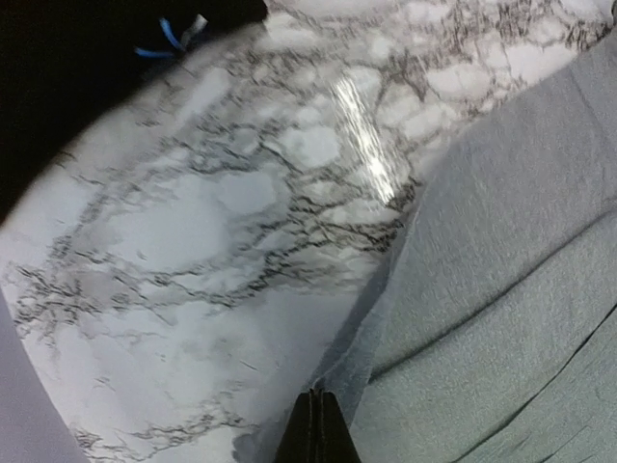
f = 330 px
So how far away from us is the point at <267, 432> in this picture?
Answer:
roughly 0.183 meters
Could you estimate how far the point at <220, 394> is from the camera?
Answer:
roughly 0.183 meters
distance from camera to the point at <330, 147>?
Answer:
roughly 0.165 meters
At what distance from the camera does the point at <357, 247> appear?
Answer:
roughly 0.168 meters
Please tell me the depth of the point at <561, 109> as seen from the camera.
Answer:
roughly 0.152 meters
Is the point at <570, 224> less than 0.09 meters out from the lens? Write 1 for yes and 0 for no.
Answer:
0
